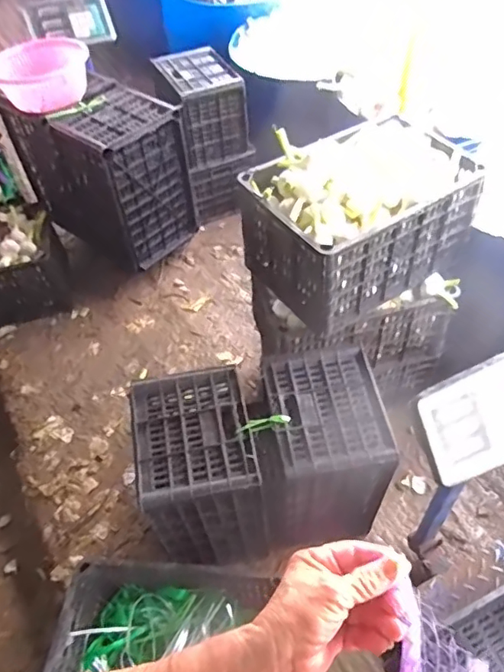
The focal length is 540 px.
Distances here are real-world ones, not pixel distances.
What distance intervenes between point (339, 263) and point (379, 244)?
0.343ft

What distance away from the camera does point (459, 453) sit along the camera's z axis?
0.781m

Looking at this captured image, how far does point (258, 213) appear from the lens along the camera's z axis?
1.172 m

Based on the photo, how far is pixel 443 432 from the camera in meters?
0.779

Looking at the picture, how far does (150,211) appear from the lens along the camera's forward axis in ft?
5.828

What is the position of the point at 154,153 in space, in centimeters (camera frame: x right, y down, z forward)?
(-27.8, -52.5, 169.2)

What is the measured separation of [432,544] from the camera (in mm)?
1242

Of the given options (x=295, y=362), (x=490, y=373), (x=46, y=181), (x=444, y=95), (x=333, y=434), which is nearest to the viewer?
(x=490, y=373)

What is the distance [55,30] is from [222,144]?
601mm

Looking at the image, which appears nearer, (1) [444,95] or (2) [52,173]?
(1) [444,95]

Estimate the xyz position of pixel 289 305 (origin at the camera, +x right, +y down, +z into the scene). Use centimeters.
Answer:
(8.4, -6.2, 120.6)

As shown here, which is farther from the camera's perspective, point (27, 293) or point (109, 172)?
point (27, 293)

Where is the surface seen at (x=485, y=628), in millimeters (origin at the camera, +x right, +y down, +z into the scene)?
(505, 634, 1071)

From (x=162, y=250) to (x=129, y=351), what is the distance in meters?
0.361

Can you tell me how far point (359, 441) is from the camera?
1.038 m

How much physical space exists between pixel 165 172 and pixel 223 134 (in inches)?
14.60

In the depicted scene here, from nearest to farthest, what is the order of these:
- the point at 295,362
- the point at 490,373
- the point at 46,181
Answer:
the point at 490,373 → the point at 295,362 → the point at 46,181

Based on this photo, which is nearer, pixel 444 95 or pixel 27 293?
pixel 444 95

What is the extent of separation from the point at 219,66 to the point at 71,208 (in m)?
0.726

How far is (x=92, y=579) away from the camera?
110.8 cm

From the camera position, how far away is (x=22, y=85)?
1.647m

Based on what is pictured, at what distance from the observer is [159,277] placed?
1.947m

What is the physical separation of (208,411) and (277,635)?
75.9 centimetres
